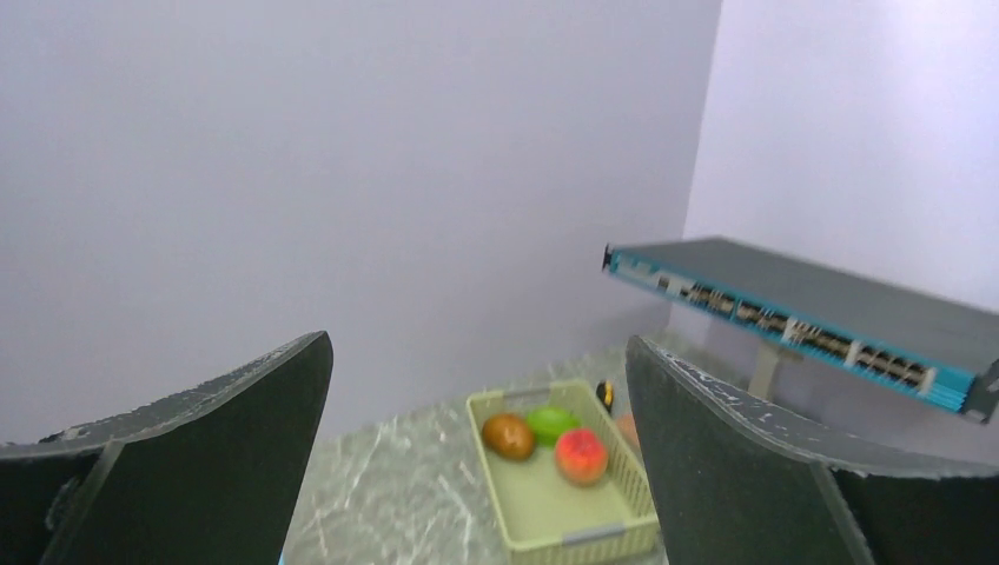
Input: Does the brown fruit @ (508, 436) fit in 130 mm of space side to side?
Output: Yes
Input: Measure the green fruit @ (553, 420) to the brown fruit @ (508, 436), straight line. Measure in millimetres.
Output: Approx. 82 mm
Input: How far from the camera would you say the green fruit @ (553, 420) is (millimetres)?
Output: Approx. 827 mm
